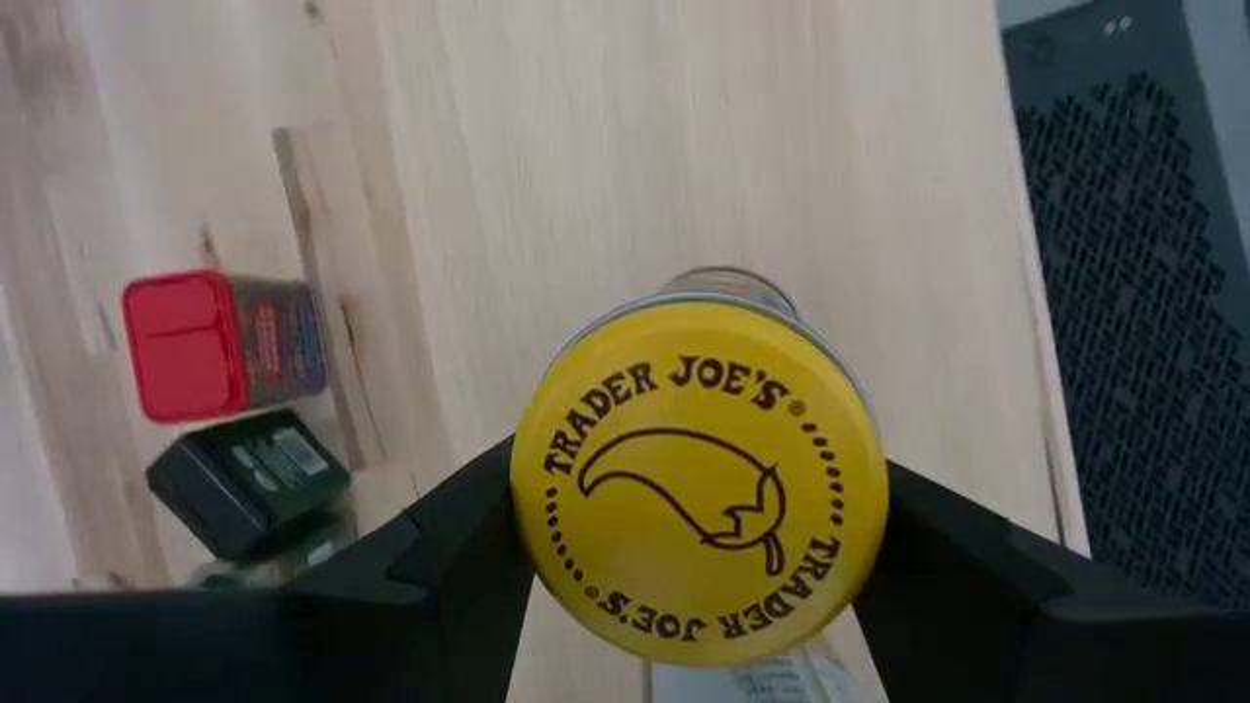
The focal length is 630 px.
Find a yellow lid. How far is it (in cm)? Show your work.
Location: (700, 461)
Edge pixels: (512, 484), (885, 484)
Size in the image = 885 − 512 = 373 px
Physical size ≈ 4.7 cm
Depth = focal length × physical size ÷ size in the image = 630 × 4.7 ÷ 373 = 7.9 cm
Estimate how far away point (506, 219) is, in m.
0.206
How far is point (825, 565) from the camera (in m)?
0.078
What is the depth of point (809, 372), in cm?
7.5
